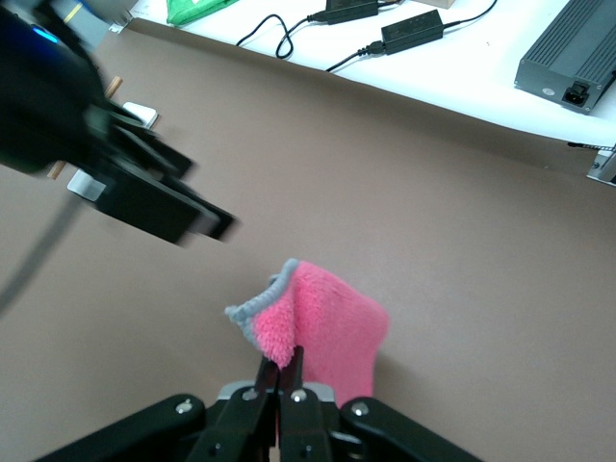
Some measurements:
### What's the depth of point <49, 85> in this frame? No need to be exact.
Approximately 192 mm

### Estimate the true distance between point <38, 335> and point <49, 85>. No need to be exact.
Approximately 695 mm

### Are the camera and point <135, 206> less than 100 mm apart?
No

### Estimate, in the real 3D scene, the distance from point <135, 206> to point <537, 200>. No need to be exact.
Approximately 538 mm

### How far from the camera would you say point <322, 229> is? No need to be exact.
Approximately 619 mm

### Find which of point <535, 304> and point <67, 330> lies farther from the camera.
Point <67, 330>

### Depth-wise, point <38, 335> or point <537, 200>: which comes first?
Point <537, 200>

